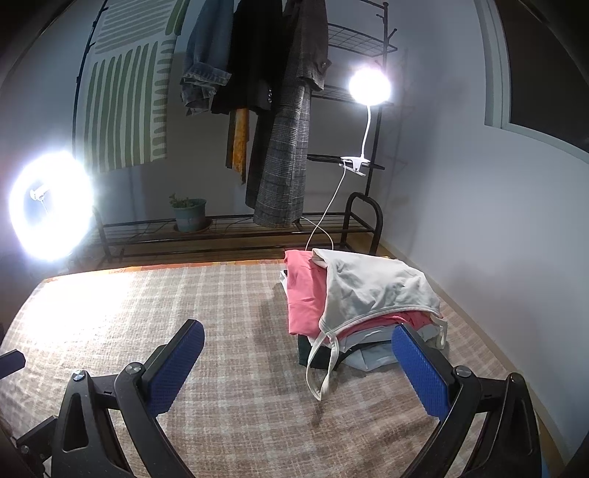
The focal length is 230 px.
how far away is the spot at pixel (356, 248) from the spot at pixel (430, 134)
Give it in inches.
31.6 inches
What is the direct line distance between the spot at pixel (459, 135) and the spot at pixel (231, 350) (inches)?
47.8 inches
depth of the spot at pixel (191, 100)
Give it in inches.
20.5 inches
